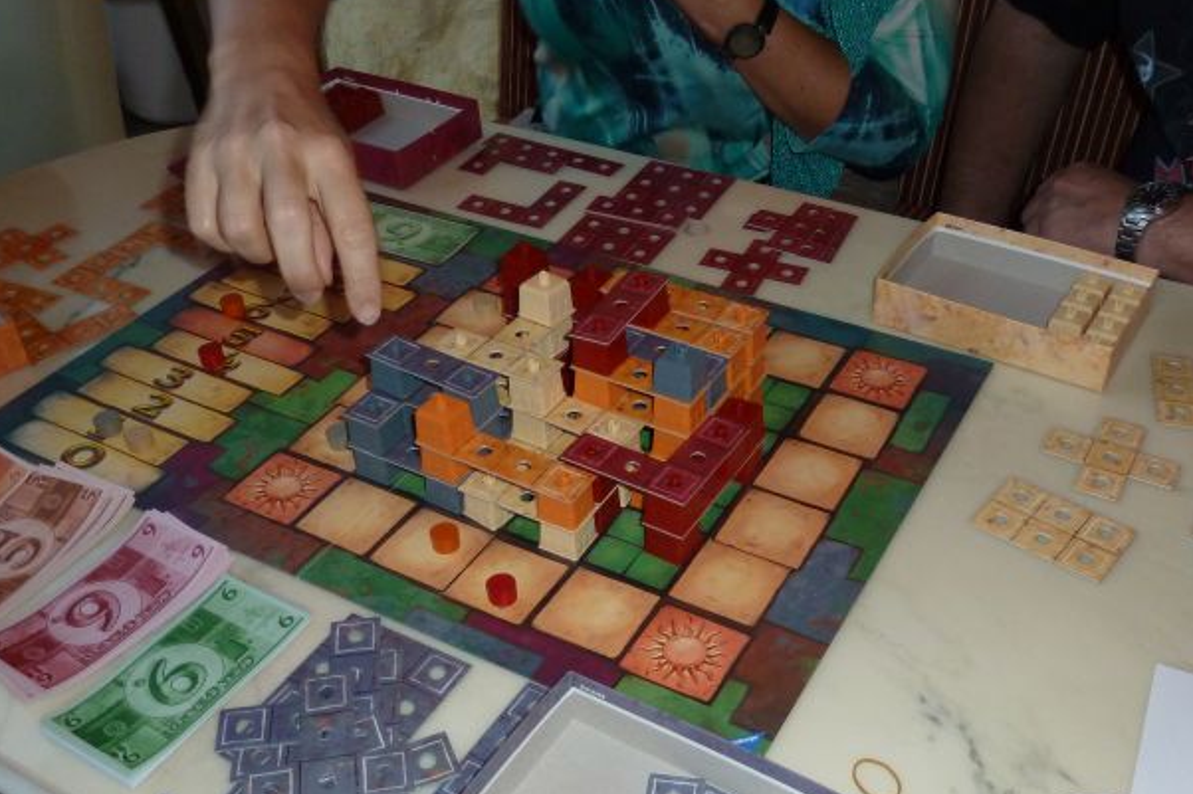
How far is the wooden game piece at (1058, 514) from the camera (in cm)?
66.7
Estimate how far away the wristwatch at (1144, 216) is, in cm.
85.5
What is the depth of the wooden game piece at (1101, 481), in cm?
68.6
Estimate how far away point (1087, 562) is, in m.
0.64
